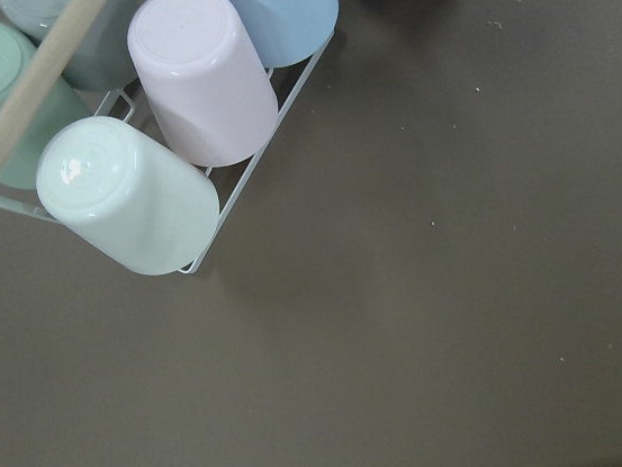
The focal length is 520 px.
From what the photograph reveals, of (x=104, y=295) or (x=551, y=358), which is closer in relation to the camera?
(x=551, y=358)

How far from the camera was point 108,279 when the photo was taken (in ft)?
1.35

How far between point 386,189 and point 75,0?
9.51 inches

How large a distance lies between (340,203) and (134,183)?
185mm

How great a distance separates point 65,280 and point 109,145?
0.665 feet

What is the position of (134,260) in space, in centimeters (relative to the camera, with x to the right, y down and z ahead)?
(-10.0, 1.5, 29.8)

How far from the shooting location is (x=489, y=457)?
37.5 centimetres

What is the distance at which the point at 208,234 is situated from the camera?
0.31 metres

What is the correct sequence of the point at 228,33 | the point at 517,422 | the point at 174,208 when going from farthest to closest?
the point at 517,422, the point at 174,208, the point at 228,33

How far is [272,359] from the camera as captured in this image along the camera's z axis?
39.4cm

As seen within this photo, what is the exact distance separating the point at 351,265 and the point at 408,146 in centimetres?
10.2

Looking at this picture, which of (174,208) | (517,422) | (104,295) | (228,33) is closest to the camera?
(228,33)

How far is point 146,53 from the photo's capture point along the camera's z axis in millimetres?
258

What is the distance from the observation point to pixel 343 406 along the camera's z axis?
1.267ft

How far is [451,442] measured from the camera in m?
0.38

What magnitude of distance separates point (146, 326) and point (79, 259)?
7.7 centimetres

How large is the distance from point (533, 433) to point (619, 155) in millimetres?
215

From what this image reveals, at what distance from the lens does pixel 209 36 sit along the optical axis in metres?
0.26

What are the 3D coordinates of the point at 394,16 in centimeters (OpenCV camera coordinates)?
(6.7, -17.4, 41.7)

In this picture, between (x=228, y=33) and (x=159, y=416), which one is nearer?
(x=228, y=33)

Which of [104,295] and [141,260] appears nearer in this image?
[141,260]

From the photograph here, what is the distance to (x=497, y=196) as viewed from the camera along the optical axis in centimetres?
39.5

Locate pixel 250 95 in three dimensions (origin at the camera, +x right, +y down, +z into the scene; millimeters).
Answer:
(-34, -77, 291)
